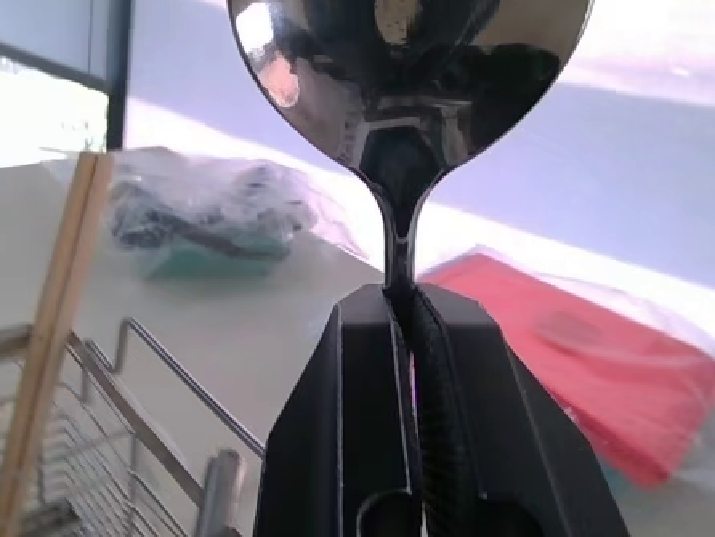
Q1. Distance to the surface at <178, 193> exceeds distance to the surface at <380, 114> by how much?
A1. 53.6 cm

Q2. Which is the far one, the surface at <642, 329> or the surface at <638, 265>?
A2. the surface at <638, 265>

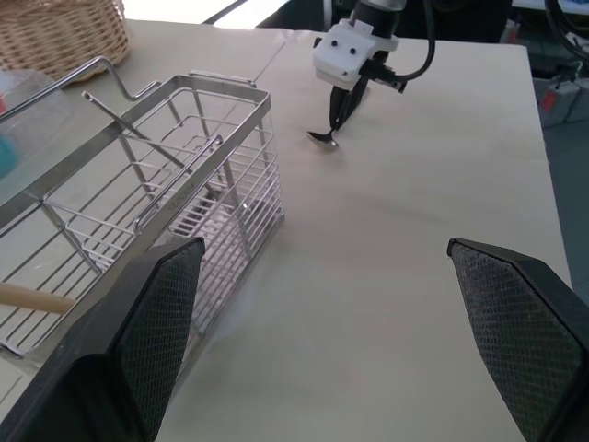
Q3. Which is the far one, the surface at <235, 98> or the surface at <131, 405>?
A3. the surface at <235, 98>

